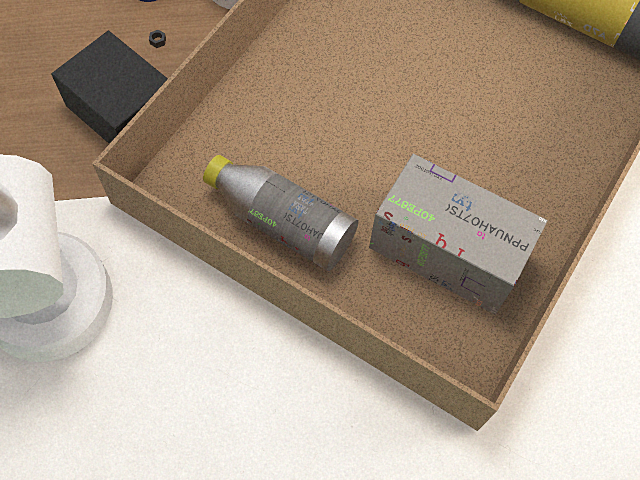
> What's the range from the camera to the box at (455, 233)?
About 67.1 cm.
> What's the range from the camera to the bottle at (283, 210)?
About 69.9 cm.
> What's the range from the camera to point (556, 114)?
About 81.1 cm.
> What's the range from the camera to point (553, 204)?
About 76.6 cm.
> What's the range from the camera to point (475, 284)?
About 68.7 cm.
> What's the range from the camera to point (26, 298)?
About 58.7 cm.
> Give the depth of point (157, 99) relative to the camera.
About 72.6 cm.
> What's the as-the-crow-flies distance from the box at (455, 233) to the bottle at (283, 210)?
About 15.2 cm.
